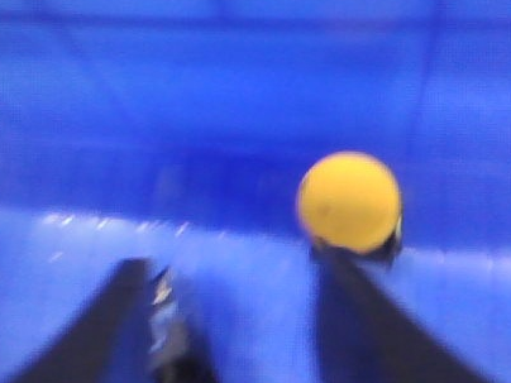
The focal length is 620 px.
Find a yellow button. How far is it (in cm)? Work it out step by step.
Pixel: (348, 196)
Edges: (300, 186), (400, 214)
Span in pixels = √((400 − 300)² + (214 − 186)²) = 104 px
Physical span ≈ 3.7 cm
Distance from the camera = focal length × physical span / span in pixels = 620 × 3.7 / 104 = 22.1 cm
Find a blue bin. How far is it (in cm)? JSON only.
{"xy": [53, 105], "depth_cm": 30.2}
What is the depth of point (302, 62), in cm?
23.7
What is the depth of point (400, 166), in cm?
30.3
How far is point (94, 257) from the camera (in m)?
0.311
